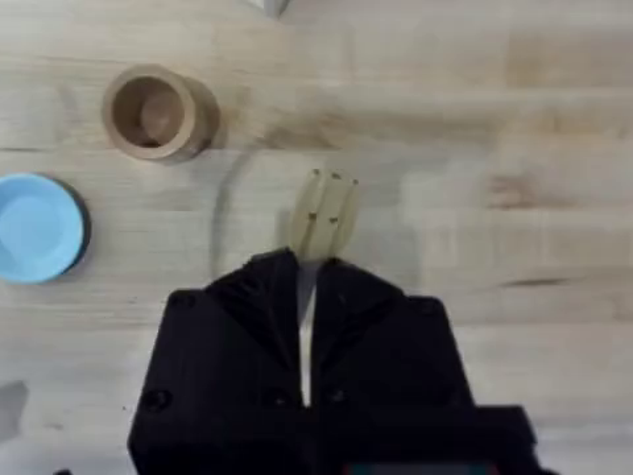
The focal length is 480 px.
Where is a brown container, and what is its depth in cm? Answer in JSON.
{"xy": [156, 116], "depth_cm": 33.8}
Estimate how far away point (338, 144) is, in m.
0.363
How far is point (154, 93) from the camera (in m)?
0.320
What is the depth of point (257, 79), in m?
0.354
